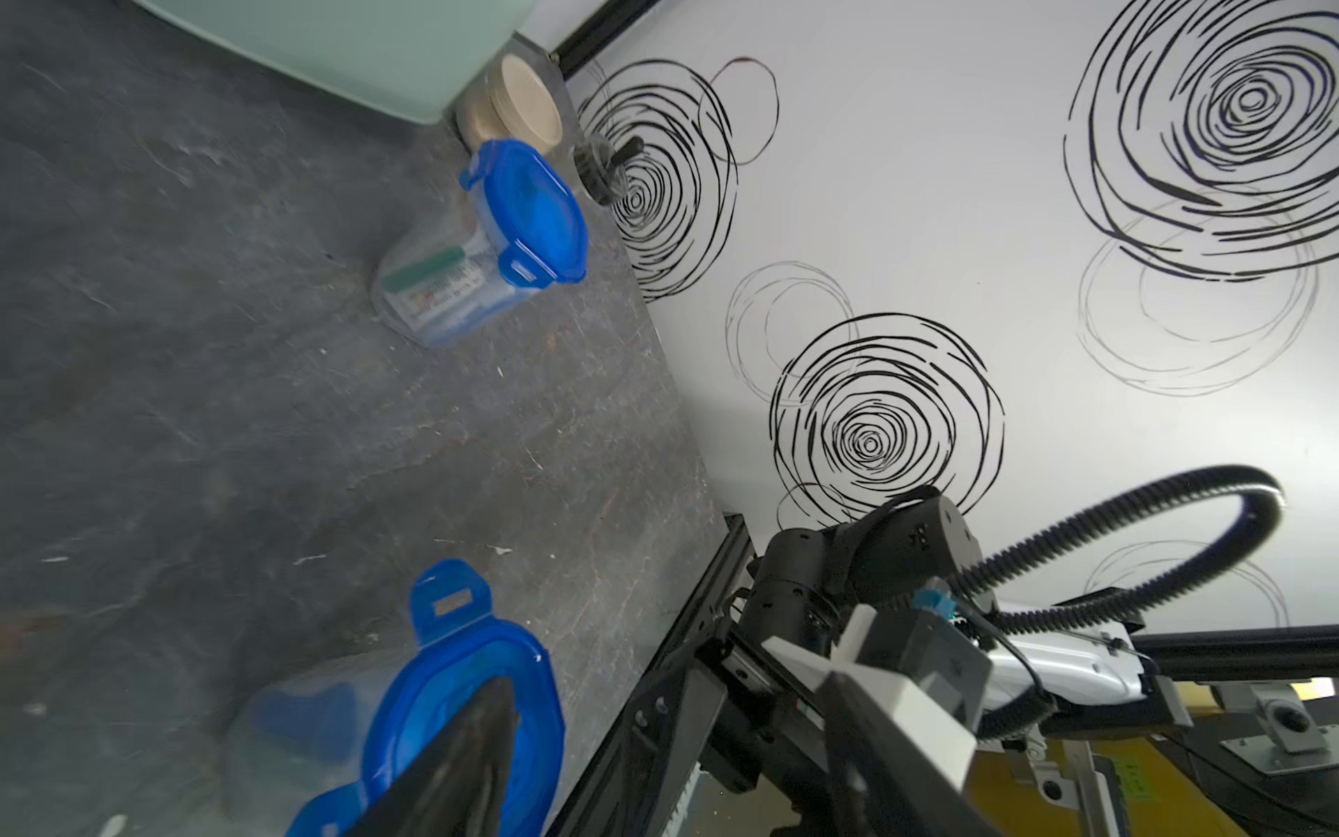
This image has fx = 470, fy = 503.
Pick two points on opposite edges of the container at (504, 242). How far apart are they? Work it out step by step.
True span: about 15.6 cm
Edge pixels: (418, 341), (561, 179)
Apparent span = sqrt((561 - 418)^2 + (341 - 179)^2) = 216 px
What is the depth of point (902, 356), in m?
0.65
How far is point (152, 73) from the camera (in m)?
0.27
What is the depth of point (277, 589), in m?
0.25
